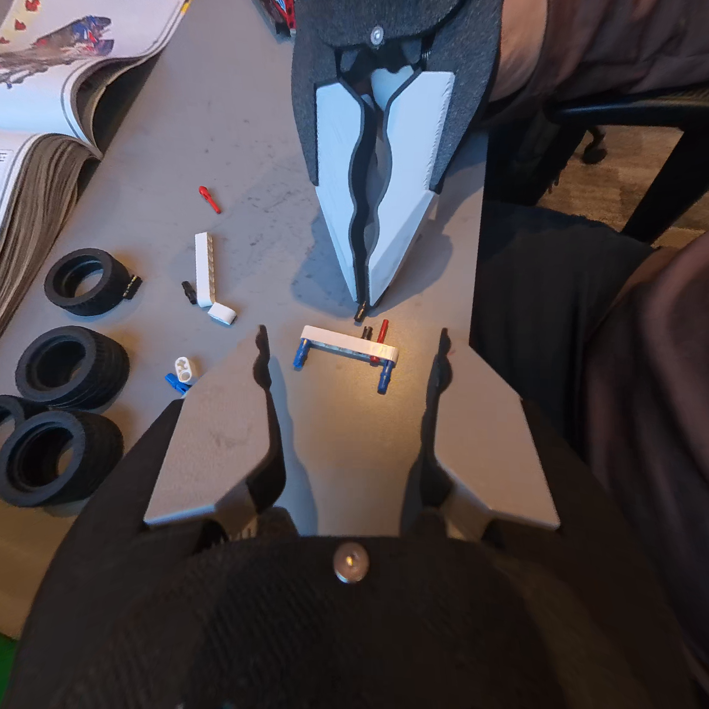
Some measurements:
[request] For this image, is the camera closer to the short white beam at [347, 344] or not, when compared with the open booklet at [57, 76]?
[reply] Yes.
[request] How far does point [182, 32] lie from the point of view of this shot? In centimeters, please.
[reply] 29.3 centimeters.
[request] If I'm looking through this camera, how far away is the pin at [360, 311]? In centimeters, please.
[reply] 17.1 centimeters.
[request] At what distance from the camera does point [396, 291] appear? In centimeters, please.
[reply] 18.1 centimeters.
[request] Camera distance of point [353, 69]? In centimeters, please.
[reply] 13.2 centimeters.
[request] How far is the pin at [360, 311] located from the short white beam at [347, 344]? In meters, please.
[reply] 0.022 meters.
